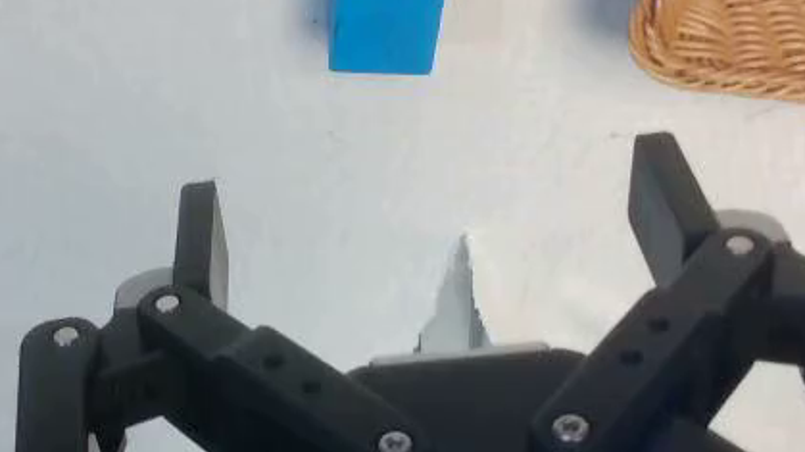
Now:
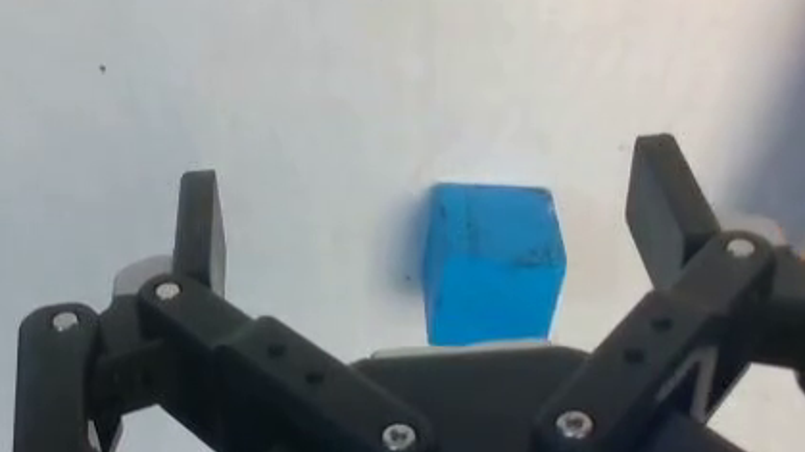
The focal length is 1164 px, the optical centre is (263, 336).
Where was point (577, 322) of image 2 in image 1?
[468, 66]
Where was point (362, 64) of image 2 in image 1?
out of view
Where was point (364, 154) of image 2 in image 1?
out of view
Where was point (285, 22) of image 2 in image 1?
out of view
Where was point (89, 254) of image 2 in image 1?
out of view
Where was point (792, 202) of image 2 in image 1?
out of view
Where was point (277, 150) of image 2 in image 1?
out of view
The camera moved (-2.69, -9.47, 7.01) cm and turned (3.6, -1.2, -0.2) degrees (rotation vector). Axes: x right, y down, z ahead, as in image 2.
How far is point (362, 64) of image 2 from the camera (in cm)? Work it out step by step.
In image 1: out of view, so can't triangulate
Depth by eye ≈ 46.1 cm
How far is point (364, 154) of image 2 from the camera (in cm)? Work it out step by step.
In image 1: out of view, so can't triangulate
Depth by eye ≈ 49.0 cm
